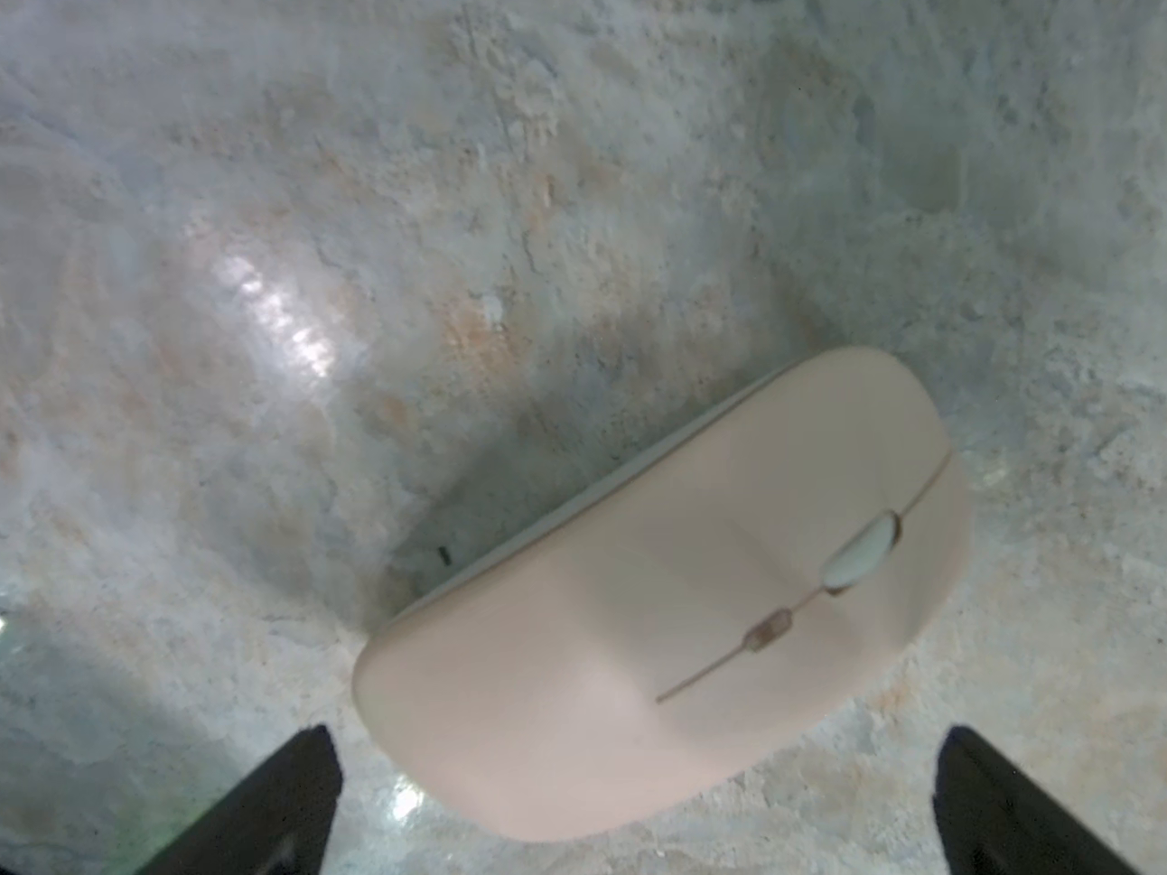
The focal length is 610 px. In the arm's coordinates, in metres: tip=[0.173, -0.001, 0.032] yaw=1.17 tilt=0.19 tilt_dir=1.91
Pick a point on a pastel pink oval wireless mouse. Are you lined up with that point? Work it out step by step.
Pastel pink oval wireless mouse: pixel (670, 604)
Going straight down, the gripper lands at: (629, 722)
Offset right in the image ≈ 0.007 m
Offset up in the image ≈ 0.020 m
Image right, in the arm's axes = (cos(yaw), sin(yaw)) = (cos(1.17), sin(1.17)) = (0.390, 0.921)
Image up, in the arm's axes = (-sin(yaw), cos(yaw)) = (-0.921, 0.390)
Move = offset right × image right + offset up × image up = 0.007 × (0.390, 0.921) + 0.020 × (-0.921, 0.390) = (-0.016, 0.014) m
Goal = tip + move = (0.173, -0.001) + (-0.016, 0.014) = (0.157, 0.013) m
Distance to move = √((-0.016)² + 0.014²) = 0.021 m
Lined up (within 0.02 m)? 0.021 ≥ 0.02, so no
